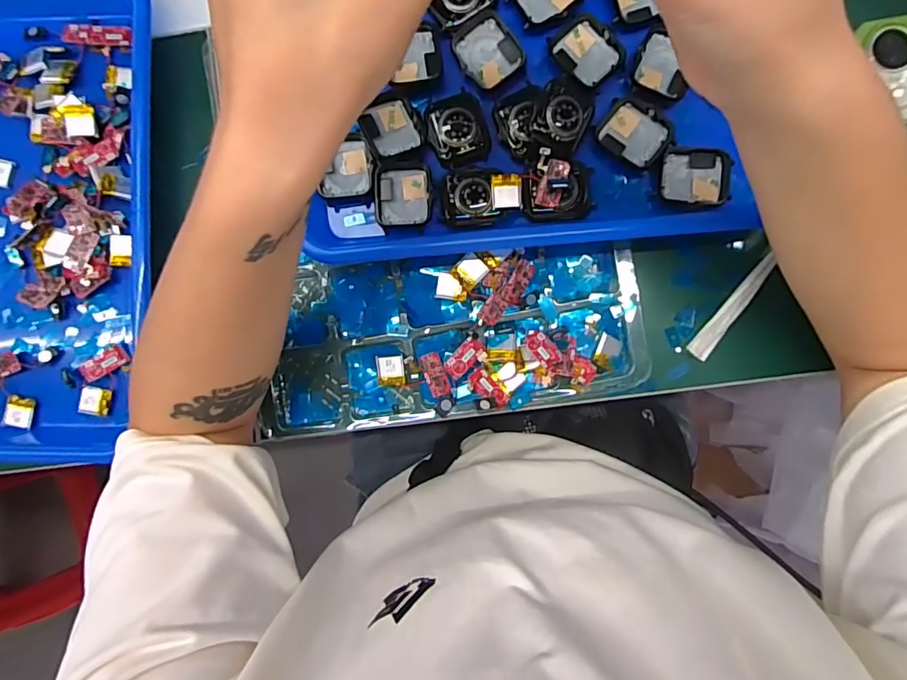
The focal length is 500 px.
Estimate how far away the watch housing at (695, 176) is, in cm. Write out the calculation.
Endpoints: (660, 176), (730, 176)
Physical span ~ 4.5 cm
Span in the image = 730 - 660 = 70 px
Depth = focal length * physical span / span in the image = 500 * 4.5 / 70 = 32.1 cm
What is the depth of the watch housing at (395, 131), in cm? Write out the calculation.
Endpoints: (378, 101), (404, 154)
Physical span ~ 3.8 cm
Span in the image = sqrt((404 - 378)**2 + (154 - 101)**2) = 59 px
Depth = focal length * physical span / span in the image = 500 * 3.8 / 59 = 32.2 cm
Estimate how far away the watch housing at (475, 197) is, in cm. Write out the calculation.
Endpoints: (443, 213), (502, 213)
Physical span ~ 3.7 cm
Span in the image = 502 - 443 = 59 px
Depth = focal length * physical span / span in the image = 500 * 3.7 / 59 = 31.4 cm
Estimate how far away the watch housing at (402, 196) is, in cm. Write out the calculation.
Endpoints: (402, 166), (402, 226)
Physical span ~ 3.9 cm
Span in the image = 226 - 166 = 60 px
Depth = focal length * physical span / span in the image = 500 * 3.9 / 60 = 32.5 cm
